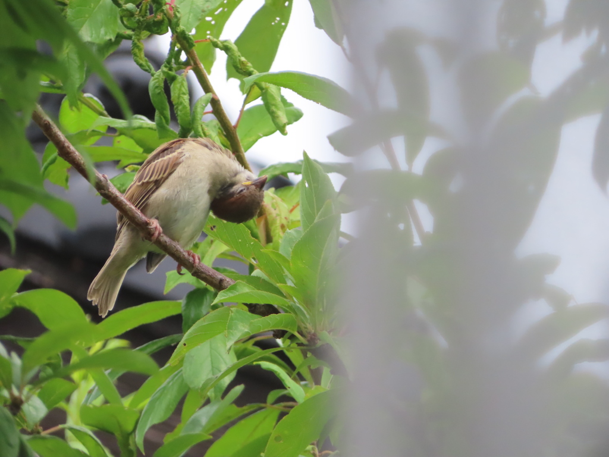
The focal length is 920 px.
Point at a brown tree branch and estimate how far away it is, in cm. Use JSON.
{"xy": [126, 205], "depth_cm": 59.7}
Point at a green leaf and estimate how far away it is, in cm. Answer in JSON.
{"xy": [408, 84], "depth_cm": 42.4}
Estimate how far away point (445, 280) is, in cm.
42.4
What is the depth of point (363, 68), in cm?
42.5
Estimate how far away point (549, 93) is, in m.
0.415
